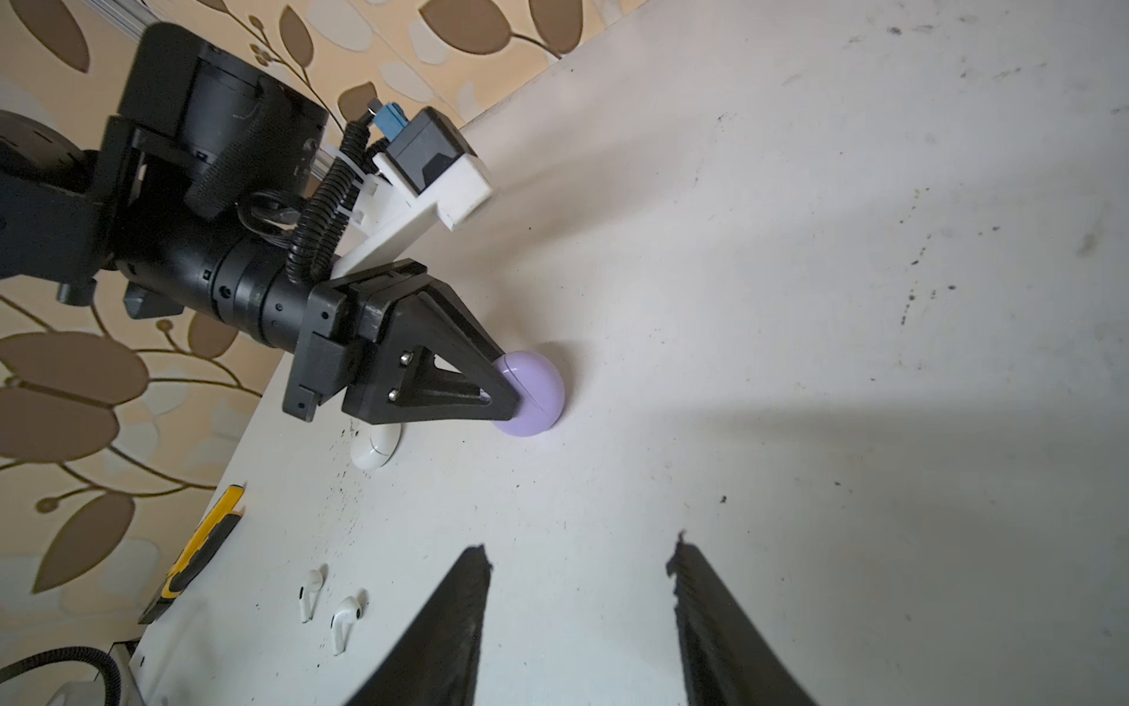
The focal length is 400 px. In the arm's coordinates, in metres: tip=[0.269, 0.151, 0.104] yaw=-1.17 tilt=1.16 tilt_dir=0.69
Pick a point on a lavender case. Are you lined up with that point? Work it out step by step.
Lavender case: at (537, 392)
Going straight down, the gripper lands at: (704, 593)
Offset right in the picture ~ -0.071 m
Offset up in the picture ~ 0.095 m
Picture right, in the arm's axes = (cos(yaw), sin(yaw)) = (cos(-1.17), sin(-1.17)) = (0.390, -0.921)
Picture up, in the arm's axes = (-sin(yaw), cos(yaw)) = (0.921, 0.390)
Move = offset right * picture right + offset up * picture up = -0.071 * (0.390, -0.921) + 0.095 * (0.921, 0.390) = (0.060, 0.102) m
Target = tip + move = (0.269, 0.151) + (0.060, 0.102) = (0.329, 0.253) m
Length of the move = sqrt(0.060**2 + 0.102**2) = 0.118 m
Lined up (within 0.02 m)? 0.118 >= 0.02, so no
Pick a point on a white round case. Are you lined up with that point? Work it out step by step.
White round case: at (376, 449)
Going straight down, the gripper lands at: (704, 593)
Offset right in the picture ~ -0.246 m
Offset up in the picture ~ 0.104 m
Picture right, in the arm's axes = (cos(yaw), sin(yaw)) = (cos(-1.17), sin(-1.17)) = (0.390, -0.921)
Picture up, in the arm's axes = (-sin(yaw), cos(yaw)) = (0.921, 0.390)
Move = offset right * picture right + offset up * picture up = -0.246 * (0.390, -0.921) + 0.104 * (0.921, 0.390) = (0.000, 0.267) m
Target = tip + move = (0.269, 0.151) + (0.000, 0.267) = (0.269, 0.418) m
Length of the move = sqrt(0.000**2 + 0.267**2) = 0.267 m
Lined up (within 0.02 m)? 0.267 >= 0.02, so no
